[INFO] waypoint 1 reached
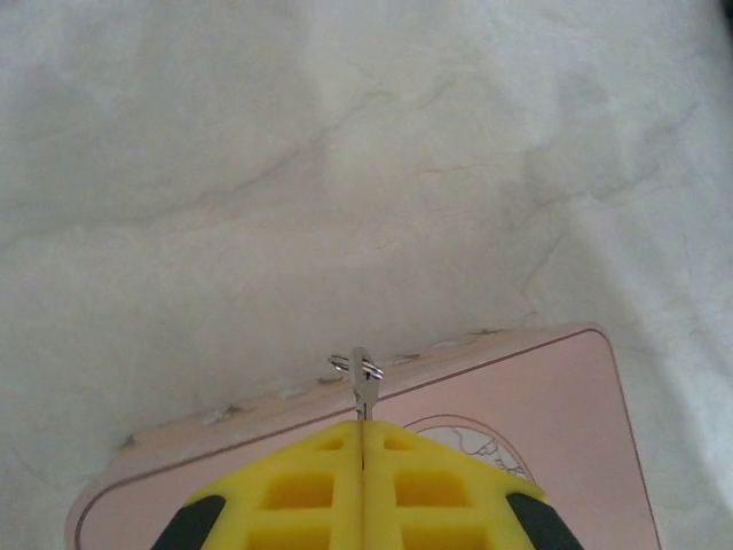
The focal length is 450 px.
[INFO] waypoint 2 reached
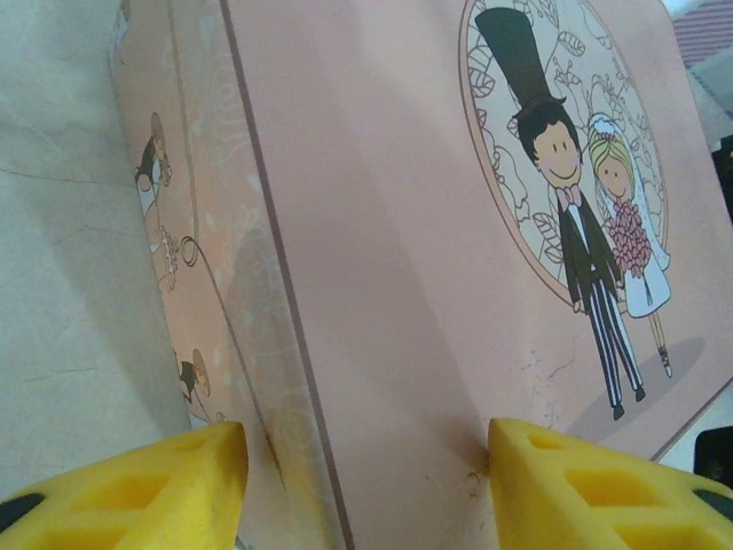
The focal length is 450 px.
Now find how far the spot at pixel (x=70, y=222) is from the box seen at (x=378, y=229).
9.7cm.
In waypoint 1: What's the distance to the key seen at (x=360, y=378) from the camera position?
10.5cm.
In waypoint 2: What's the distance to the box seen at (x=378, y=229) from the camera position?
9.0cm.
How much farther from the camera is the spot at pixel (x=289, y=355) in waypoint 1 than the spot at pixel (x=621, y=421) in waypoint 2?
12.0cm.
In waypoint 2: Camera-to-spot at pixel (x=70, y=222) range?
13.0cm.
